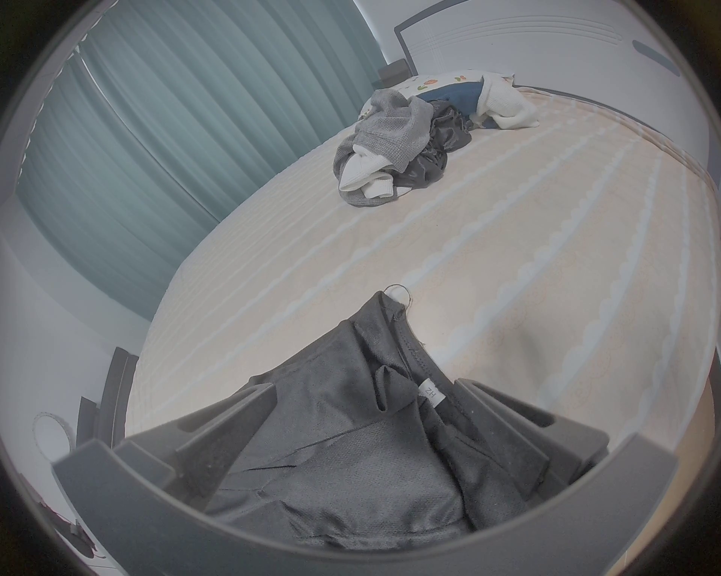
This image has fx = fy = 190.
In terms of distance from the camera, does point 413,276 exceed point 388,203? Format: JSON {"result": false}
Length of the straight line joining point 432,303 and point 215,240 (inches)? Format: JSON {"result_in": 40.5}
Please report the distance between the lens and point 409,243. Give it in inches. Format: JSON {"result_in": 8.7}
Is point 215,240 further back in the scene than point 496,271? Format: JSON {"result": true}
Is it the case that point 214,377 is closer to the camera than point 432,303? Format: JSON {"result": false}
